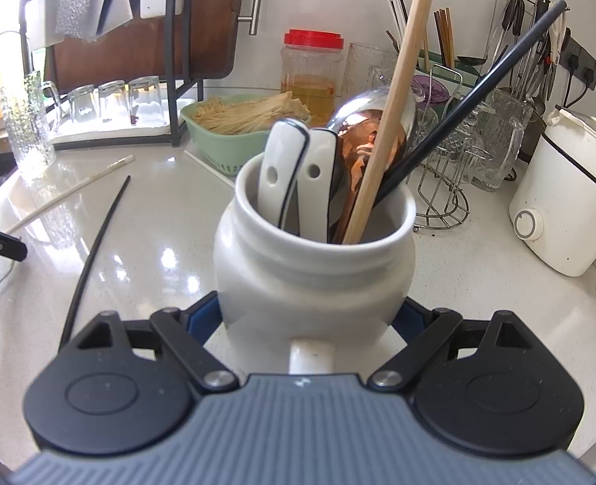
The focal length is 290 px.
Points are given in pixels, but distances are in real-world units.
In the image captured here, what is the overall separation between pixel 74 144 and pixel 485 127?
2.005 feet

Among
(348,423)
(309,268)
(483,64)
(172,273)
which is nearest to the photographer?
(348,423)

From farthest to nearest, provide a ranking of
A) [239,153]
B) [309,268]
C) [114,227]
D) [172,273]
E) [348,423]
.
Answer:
[239,153], [114,227], [172,273], [309,268], [348,423]

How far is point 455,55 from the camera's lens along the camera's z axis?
39.1cm

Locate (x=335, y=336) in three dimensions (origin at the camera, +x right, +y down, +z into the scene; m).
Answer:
(0.012, 0.030, 0.086)

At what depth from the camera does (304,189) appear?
8.7 centimetres

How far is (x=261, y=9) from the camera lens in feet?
1.176

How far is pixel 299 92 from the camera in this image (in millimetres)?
386

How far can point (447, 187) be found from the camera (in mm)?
354

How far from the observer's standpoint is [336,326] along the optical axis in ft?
0.274

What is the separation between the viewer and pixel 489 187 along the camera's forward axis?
37.1 cm

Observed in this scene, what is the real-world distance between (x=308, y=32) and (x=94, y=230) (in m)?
0.375

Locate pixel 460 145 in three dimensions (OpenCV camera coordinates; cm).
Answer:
(20.5, -12.0, 30.4)

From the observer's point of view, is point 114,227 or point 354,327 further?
point 114,227

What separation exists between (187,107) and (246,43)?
19.8 cm

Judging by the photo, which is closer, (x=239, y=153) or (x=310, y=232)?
(x=310, y=232)

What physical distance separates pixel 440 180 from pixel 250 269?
35.4cm

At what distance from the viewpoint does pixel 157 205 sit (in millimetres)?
273

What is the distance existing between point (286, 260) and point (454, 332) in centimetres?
5.5

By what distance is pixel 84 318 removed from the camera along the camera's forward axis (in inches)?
6.72

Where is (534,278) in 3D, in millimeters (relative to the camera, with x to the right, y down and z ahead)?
(277, 46, 250)

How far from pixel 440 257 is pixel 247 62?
0.441 meters
